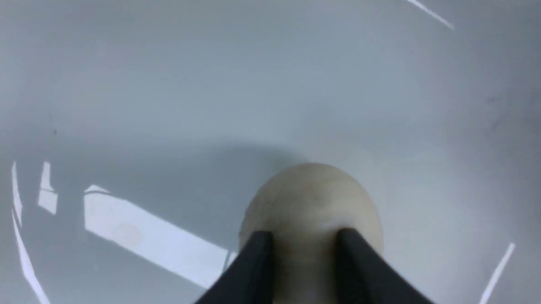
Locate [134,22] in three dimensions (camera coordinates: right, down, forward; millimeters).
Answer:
(-54, -51, 168)

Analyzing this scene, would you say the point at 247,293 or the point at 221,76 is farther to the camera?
the point at 221,76

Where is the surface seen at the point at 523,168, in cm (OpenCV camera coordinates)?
(8.7, 0.6, 14.1)

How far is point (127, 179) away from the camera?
0.606 ft

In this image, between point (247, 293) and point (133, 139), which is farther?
point (133, 139)

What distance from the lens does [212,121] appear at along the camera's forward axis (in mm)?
169

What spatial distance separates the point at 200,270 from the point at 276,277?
8.3cm

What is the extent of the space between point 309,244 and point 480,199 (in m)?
0.08

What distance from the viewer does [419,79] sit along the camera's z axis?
14.5cm

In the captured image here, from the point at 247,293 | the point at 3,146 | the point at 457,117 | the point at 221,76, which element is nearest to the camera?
the point at 247,293

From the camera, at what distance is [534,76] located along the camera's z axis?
5.32 inches

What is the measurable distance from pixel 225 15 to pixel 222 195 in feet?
0.23

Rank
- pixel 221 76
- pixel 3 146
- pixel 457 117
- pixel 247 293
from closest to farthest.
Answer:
1. pixel 247 293
2. pixel 457 117
3. pixel 221 76
4. pixel 3 146

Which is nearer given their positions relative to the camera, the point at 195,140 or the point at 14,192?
the point at 195,140

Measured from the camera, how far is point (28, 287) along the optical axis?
8.13 inches

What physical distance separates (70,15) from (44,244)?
106mm

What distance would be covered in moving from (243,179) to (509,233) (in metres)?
0.10

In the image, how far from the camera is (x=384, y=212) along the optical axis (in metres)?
0.16

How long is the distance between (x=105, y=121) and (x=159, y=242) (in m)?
0.06

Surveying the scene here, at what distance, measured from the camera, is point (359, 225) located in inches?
4.54

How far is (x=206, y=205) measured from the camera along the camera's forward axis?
177 millimetres

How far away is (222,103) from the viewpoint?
16.7 cm

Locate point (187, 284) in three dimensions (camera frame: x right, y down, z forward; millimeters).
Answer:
(-36, 58, 185)
